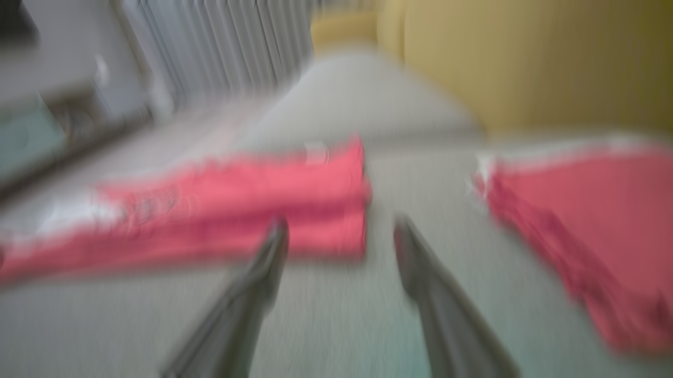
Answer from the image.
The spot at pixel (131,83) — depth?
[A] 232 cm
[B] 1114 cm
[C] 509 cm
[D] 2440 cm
A
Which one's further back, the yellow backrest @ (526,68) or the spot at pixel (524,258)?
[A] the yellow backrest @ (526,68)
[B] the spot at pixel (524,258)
A
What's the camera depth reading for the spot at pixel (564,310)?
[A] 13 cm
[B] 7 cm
A
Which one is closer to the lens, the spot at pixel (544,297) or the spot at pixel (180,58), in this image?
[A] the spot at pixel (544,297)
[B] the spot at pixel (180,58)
A
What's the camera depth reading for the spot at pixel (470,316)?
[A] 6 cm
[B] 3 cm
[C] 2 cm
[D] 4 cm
A
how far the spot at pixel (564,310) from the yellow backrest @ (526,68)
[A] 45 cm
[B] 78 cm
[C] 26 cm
A
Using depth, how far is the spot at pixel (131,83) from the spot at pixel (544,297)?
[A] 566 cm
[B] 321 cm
B
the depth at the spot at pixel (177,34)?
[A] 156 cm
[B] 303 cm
B
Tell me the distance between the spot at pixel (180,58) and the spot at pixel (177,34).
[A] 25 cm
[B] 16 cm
A
